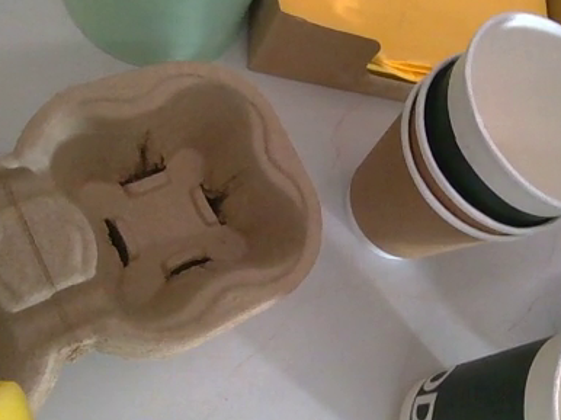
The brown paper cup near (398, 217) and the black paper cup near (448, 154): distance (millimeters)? 56 mm.
